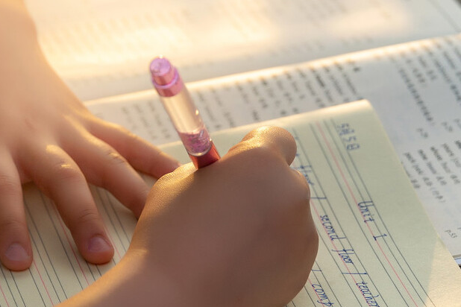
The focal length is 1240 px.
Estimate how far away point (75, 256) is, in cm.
53.6
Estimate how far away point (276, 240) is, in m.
0.49
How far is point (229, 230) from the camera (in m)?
0.49
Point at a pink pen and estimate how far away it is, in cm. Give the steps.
Pixel: (183, 112)
Edges: (155, 58), (208, 165)
Apparent size = sqrt((208 - 155)**2 + (165 - 58)**2) = 119 px
True size ~ 4.7 cm
Depth = focal length * true size / apparent size = 1240 * 4.7 / 119 = 49.0 cm
